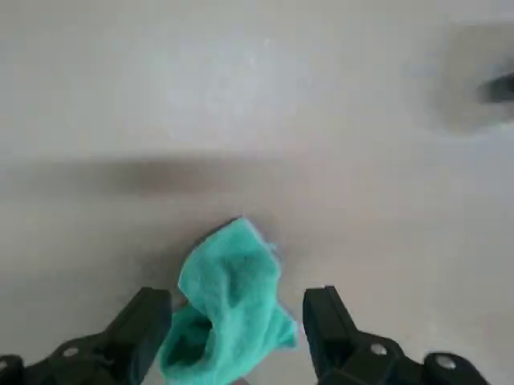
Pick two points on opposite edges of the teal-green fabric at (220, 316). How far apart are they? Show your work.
Actual size ≈ 10.0 cm
Edge pixels: (187, 258), (251, 370)
Size in the image = √((251 - 187)² + (370 - 258)²) = 129 px
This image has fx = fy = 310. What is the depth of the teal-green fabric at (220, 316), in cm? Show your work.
Distance = focal length · actual size / size in the image = 310 · 10.0 / 129 = 24.0 cm
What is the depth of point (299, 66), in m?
0.24
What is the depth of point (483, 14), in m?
0.27
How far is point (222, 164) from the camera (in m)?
0.25
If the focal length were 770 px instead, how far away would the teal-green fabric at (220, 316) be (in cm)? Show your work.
Distance = focal length · actual size / size in the image = 770 · 10.0 / 129 = 59.7 cm
